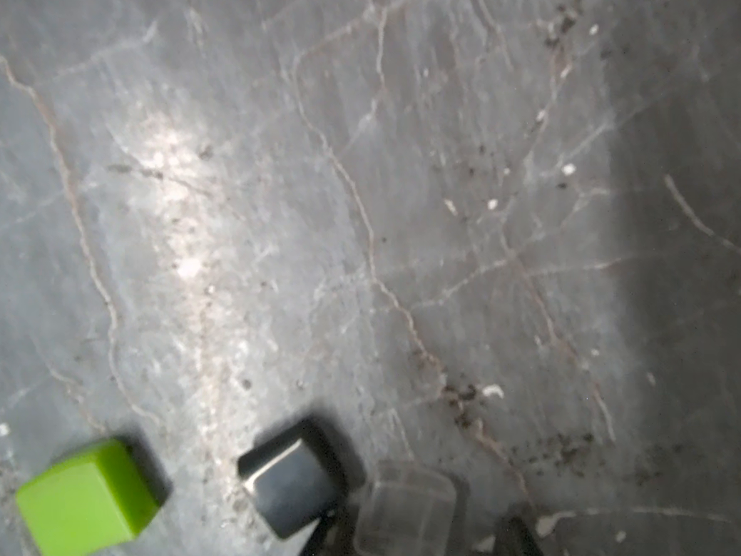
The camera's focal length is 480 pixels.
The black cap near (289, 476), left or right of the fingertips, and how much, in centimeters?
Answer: 2.7 cm left
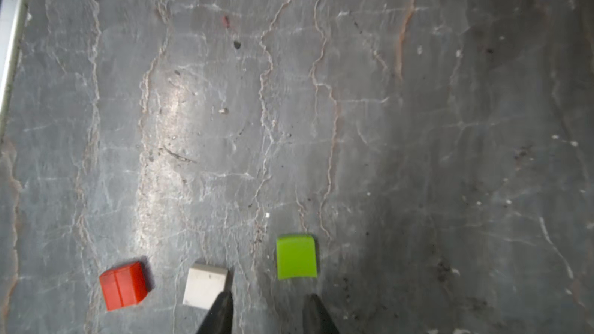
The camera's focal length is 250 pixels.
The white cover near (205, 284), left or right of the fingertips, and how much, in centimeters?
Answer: 3.2 cm left
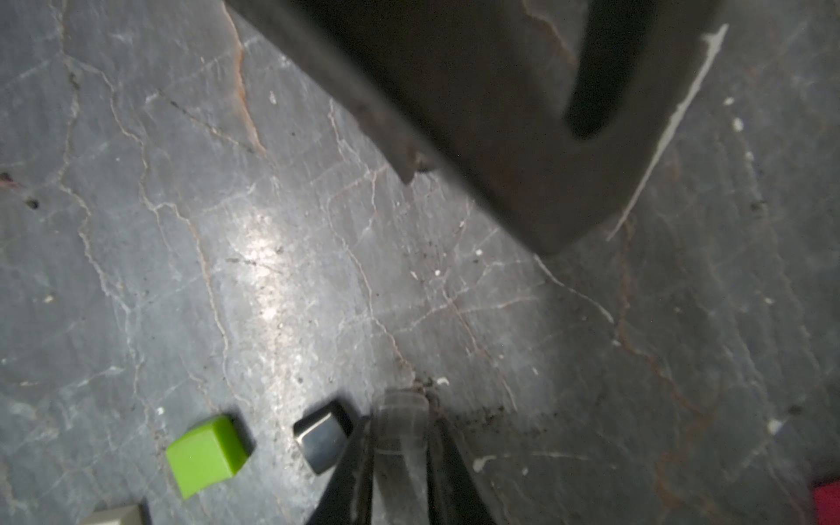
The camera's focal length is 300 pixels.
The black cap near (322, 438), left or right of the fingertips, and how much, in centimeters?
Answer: 2.7 cm left
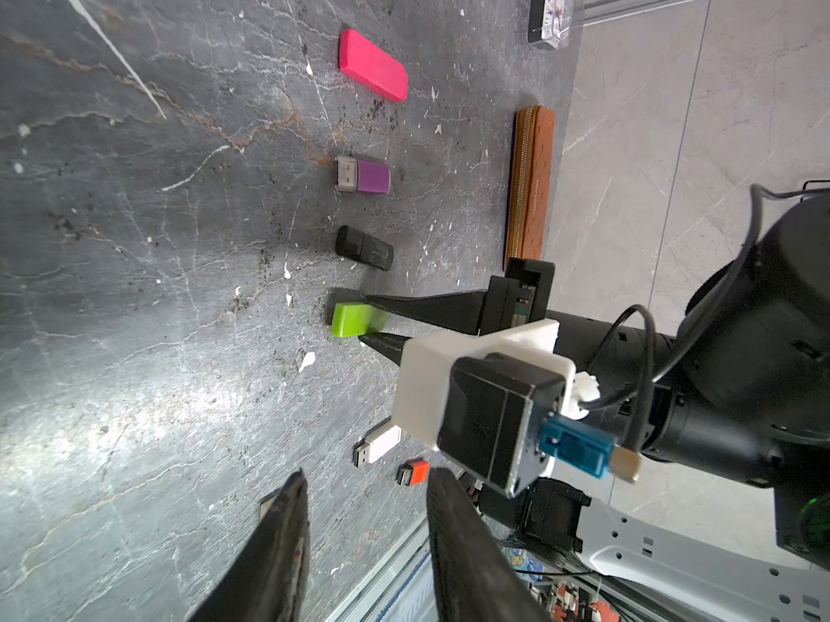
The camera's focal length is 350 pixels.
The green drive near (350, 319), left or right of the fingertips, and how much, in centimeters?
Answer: 1.1 cm left
